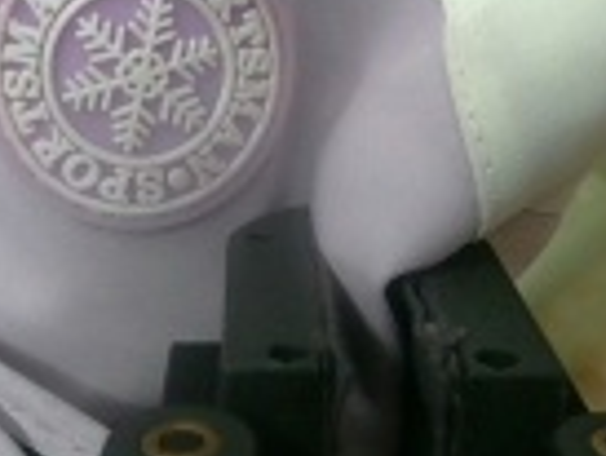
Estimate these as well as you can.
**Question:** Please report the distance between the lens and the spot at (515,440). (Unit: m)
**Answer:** 0.08 m.

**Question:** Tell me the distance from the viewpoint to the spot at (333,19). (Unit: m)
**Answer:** 0.09 m.

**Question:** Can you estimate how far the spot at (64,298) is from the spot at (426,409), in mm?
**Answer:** 38 mm.

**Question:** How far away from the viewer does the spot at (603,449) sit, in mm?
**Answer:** 72 mm.

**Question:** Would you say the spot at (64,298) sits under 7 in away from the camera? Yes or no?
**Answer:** Yes.

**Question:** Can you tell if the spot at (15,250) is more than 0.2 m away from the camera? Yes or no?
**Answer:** No.

